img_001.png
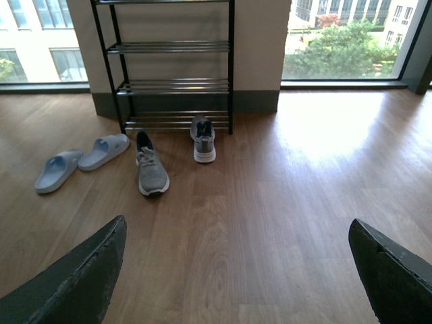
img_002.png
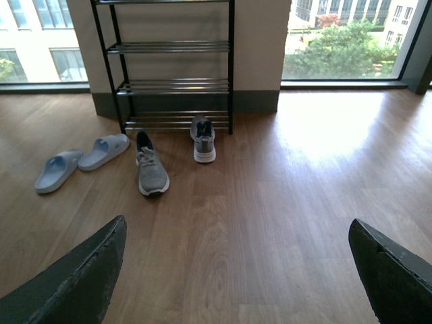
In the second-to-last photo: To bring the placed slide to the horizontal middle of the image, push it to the right.
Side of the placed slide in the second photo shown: left.
